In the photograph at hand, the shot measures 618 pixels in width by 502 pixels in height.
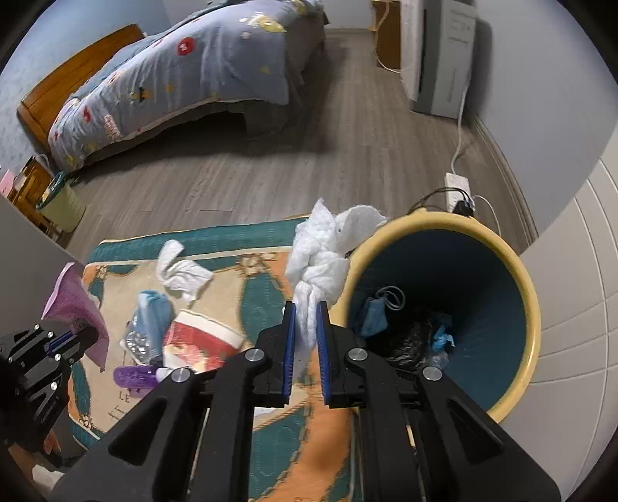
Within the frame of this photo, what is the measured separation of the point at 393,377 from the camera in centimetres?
6.3

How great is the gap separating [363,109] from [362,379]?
3.422 ft

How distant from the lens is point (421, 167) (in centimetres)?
65.2

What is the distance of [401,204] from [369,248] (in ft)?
1.369

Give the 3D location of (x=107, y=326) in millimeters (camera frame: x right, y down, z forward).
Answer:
(-335, 124, 281)

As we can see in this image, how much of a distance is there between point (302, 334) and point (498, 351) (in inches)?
11.72

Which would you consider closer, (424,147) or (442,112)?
(424,147)

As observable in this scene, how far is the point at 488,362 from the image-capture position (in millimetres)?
231

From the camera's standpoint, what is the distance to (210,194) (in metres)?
0.716

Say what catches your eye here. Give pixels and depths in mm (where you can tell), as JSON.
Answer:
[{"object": "silver-blue packet", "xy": [148, 320], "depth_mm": 231}, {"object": "white appliance", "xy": [440, 55]}, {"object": "purple tube", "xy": [132, 376], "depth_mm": 210}, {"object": "red paper cup", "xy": [205, 339], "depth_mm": 232}, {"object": "power strip", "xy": [457, 188]}, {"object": "blue quilt", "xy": [174, 68], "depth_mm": 561}]

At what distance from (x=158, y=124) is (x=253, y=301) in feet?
3.285

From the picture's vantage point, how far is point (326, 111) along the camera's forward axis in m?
0.872

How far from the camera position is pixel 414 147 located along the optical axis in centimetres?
70.2

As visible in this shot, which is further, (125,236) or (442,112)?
(442,112)

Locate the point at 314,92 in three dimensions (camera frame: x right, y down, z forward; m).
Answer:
(0.044, -0.795, 0.985)

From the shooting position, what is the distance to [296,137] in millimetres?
795

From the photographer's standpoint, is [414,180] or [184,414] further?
[414,180]

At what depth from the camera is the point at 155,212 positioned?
0.727 m
